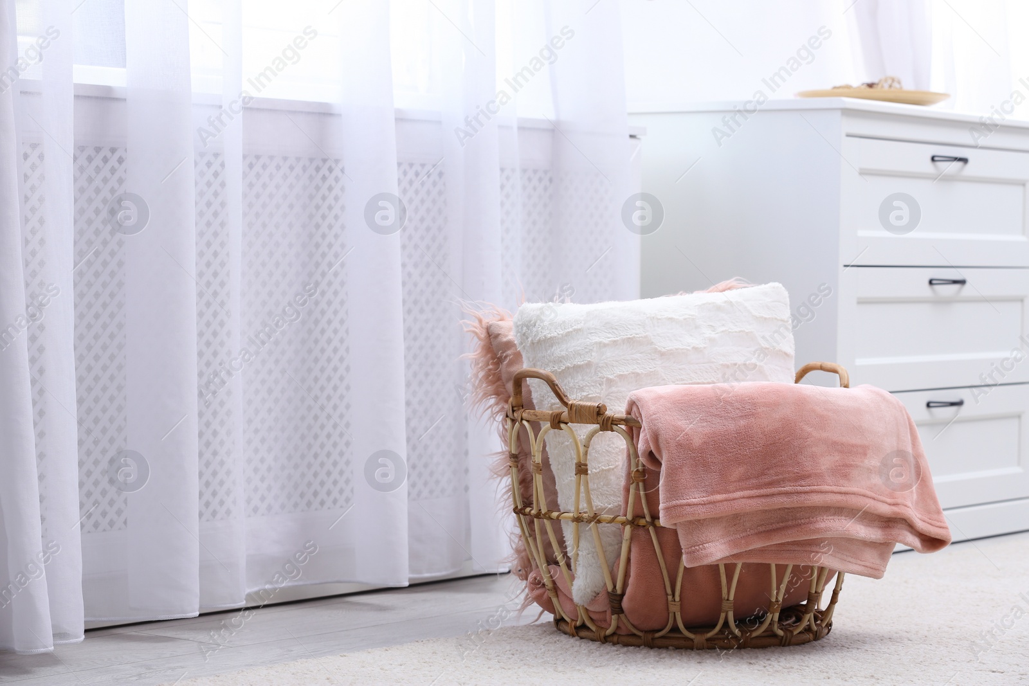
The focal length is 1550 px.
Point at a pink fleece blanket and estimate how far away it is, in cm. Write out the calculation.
Location: (790, 474)
Opposite edges: (638, 443), (937, 505)
Apparent size = sqrt((937 - 638)**2 + (505 - 443)**2) = 305 px
Real size ~ 42.4 cm
Distance from the camera = focal length * real size / apparent size = 1550 * 42.4 / 305 = 215.5 cm
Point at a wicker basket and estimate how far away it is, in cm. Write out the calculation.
Location: (673, 634)
Opposite edges: (507, 424), (802, 643)
Apparent size = sqrt((802 - 507)**2 + (643 - 424)**2) = 367 px
Real size ~ 53.5 cm
Distance from the camera = focal length * real size / apparent size = 1550 * 53.5 / 367 = 226.0 cm
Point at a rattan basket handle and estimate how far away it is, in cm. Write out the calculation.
Location: (541, 377)
Opposite edges: (512, 384), (563, 389)
Apparent size = sqrt((563 - 512)**2 + (389 - 384)**2) = 51 px
Real size ~ 7.5 cm
Distance from the camera = focal length * real size / apparent size = 1550 * 7.5 / 51 = 227.9 cm
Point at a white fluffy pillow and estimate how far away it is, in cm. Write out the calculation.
Location: (638, 363)
Opposite edges: (552, 462), (774, 283)
Apparent size = sqrt((774 - 552)**2 + (462 - 283)**2) = 285 px
Real size ~ 42.5 cm
Distance from the camera = focal length * real size / apparent size = 1550 * 42.5 / 285 = 231.1 cm
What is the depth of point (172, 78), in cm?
246.7
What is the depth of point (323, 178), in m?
2.71
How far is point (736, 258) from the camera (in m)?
3.12
